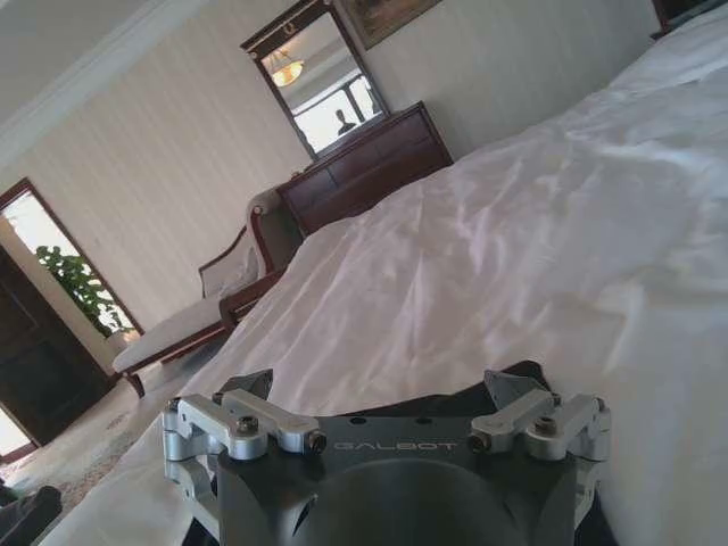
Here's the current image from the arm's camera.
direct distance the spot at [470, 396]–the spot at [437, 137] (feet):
9.2
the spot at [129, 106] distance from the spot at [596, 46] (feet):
11.5
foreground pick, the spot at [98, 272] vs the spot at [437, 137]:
spot at [437, 137]
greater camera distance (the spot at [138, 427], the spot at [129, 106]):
spot at [129, 106]
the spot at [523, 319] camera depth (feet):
1.4
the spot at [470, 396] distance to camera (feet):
1.0
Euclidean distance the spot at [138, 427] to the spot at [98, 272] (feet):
5.9
